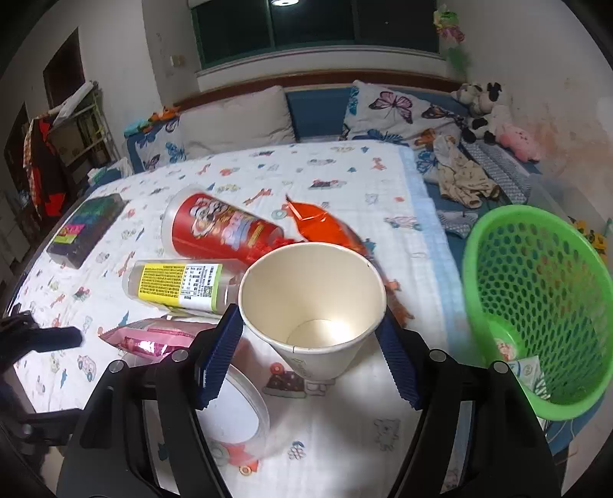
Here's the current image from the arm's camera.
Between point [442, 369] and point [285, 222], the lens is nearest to point [442, 369].
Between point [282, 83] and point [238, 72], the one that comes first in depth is point [282, 83].
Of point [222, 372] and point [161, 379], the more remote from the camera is point [222, 372].
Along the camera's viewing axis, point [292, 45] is 138.6 centimetres out.
